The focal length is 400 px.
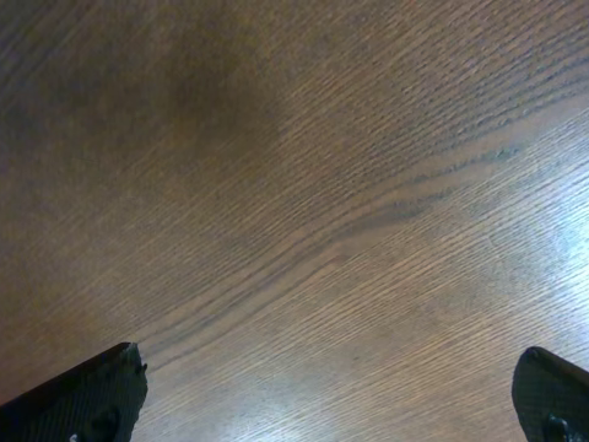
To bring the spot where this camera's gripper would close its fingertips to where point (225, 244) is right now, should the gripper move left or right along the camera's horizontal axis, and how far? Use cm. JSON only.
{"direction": "left", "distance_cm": 4.5}

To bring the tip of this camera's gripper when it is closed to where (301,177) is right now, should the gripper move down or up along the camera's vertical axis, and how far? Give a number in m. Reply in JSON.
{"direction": "up", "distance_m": 0.056}

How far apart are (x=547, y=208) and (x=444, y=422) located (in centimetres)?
13.7

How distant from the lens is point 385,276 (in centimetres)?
20.5

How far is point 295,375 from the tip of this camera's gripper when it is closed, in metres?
0.152

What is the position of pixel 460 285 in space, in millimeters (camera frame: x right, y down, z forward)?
(86, 33, 198)

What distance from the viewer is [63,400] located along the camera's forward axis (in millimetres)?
70

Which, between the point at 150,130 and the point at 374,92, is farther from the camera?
the point at 150,130

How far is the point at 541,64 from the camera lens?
0.161 m

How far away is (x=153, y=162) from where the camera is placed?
21.4cm

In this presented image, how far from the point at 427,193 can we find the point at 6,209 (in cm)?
23.6

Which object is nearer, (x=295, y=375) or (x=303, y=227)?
(x=303, y=227)

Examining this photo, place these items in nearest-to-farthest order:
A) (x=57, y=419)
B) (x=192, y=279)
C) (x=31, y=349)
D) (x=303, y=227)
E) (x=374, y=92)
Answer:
(x=57, y=419) → (x=374, y=92) → (x=303, y=227) → (x=192, y=279) → (x=31, y=349)

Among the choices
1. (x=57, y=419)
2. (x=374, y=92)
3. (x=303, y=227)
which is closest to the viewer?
(x=57, y=419)

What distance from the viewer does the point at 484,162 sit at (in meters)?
0.178

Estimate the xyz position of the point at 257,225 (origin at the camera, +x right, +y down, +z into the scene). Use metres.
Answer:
(-0.019, 0.002, 0.212)

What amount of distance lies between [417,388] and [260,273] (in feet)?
0.365

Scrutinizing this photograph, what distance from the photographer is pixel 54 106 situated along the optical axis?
216 mm

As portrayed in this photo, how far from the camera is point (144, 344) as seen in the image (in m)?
0.252

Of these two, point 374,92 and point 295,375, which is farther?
point 295,375

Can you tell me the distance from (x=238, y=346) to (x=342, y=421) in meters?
0.078

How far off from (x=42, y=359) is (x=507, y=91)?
315 millimetres

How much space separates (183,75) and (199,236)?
0.082 m

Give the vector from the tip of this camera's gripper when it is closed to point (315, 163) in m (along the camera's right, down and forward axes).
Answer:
(0.003, -0.063, 0.101)

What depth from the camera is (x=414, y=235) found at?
0.195 meters

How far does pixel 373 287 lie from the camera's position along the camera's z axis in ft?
0.684

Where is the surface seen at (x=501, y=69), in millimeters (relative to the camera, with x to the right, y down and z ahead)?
(90, -66, 165)
